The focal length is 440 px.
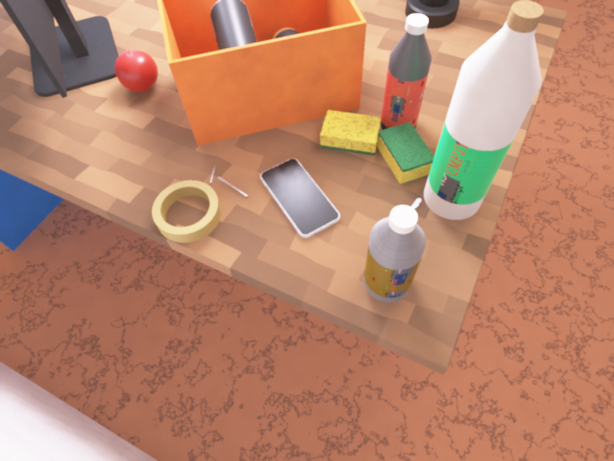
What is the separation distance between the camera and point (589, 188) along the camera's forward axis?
1.613m

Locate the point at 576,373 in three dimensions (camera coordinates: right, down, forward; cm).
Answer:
(77.5, 41.1, 127.3)

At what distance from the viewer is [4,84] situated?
88.8cm

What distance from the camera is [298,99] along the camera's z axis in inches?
29.76

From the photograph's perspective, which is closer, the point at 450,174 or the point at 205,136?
the point at 450,174

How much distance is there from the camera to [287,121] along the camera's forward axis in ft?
2.589

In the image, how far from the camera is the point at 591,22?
212.4cm

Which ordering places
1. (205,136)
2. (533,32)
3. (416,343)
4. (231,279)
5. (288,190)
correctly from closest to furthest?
(533,32)
(416,343)
(288,190)
(205,136)
(231,279)

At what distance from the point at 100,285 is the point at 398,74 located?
1.235 metres

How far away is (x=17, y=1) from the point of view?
629mm

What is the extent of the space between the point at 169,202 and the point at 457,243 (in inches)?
17.66

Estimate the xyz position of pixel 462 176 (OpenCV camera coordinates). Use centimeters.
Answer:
(20.8, -7.2, 59.3)

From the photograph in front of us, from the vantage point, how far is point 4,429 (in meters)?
0.572

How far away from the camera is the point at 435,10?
35.59 inches

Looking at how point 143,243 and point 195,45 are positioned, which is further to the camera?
point 143,243

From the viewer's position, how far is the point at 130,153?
776 mm

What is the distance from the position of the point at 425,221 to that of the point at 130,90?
59.7 cm

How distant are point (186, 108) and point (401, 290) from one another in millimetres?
437

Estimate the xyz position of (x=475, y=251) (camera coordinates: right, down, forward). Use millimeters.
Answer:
(246, 31, 647)

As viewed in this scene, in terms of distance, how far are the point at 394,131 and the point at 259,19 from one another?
1.119 feet

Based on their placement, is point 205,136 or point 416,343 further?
point 205,136

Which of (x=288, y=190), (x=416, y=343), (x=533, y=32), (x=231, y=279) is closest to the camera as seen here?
(x=533, y=32)

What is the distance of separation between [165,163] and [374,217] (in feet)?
1.205
